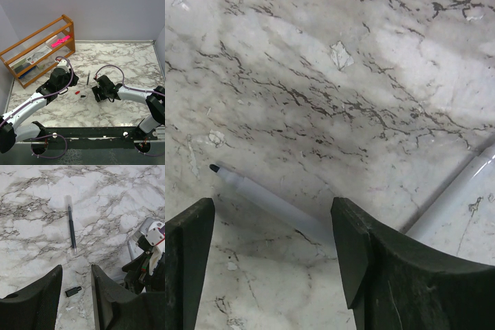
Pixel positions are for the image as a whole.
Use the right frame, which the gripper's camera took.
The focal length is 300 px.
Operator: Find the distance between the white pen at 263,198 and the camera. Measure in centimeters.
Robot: Approx. 14.9 centimeters
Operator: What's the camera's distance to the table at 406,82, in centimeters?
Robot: Approx. 13.8 centimeters
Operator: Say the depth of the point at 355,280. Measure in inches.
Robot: Approx. 4.2 inches
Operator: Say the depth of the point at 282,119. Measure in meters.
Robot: Approx. 0.138 meters
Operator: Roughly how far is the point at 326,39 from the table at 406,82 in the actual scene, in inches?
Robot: Approx. 1.6 inches
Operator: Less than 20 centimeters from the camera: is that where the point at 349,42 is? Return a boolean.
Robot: True
